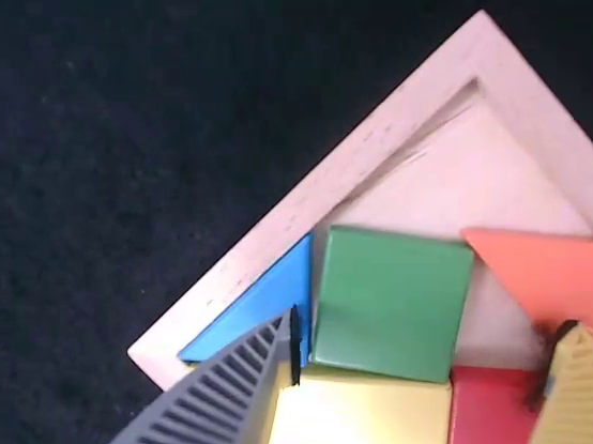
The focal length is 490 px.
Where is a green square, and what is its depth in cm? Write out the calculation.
Pixel: (392, 288)
Edges: (320, 292), (460, 315)
Size in pixels = √((460 − 320)² + (315 − 292)²) = 142 px
Actual size ≈ 3.5 cm
Depth = focal length × actual size ÷ size in pixels = 490 × 3.5 ÷ 142 = 12.1 cm
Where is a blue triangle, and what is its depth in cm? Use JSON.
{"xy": [283, 288], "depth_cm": 12.3}
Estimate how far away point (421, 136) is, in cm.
11.4
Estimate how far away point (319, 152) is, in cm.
11.6
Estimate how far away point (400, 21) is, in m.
0.108
